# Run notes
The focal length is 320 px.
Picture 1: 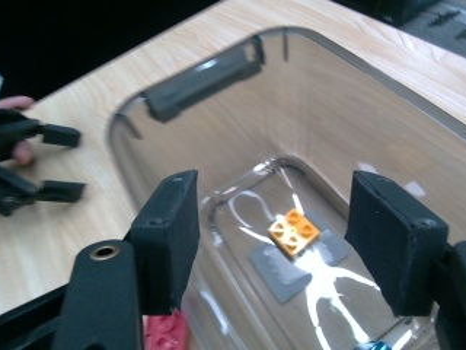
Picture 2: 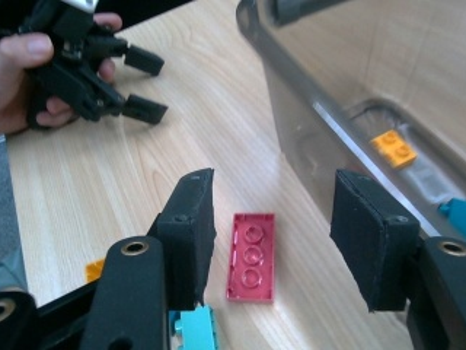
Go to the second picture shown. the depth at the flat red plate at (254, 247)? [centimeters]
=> 22.8 cm
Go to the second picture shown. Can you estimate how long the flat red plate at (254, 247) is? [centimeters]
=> 6.3 cm
